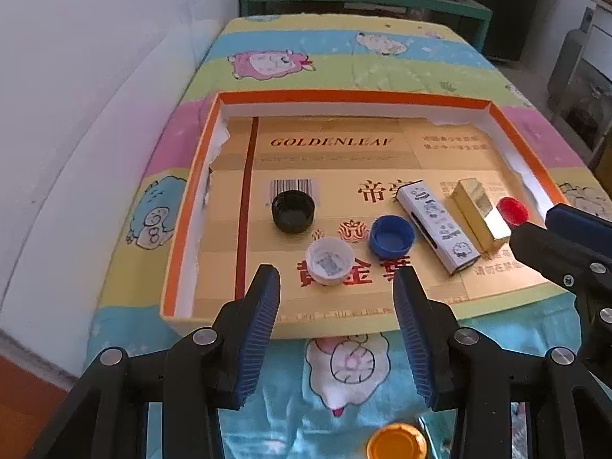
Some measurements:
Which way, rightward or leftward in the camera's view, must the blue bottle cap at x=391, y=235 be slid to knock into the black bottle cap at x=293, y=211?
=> Leftward
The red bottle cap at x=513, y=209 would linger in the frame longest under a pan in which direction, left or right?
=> Right
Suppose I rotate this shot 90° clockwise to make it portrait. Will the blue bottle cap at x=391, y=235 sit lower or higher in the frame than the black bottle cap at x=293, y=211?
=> Lower
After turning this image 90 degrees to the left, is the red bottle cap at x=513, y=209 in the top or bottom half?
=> Top
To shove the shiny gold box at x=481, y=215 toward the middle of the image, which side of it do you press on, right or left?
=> Right
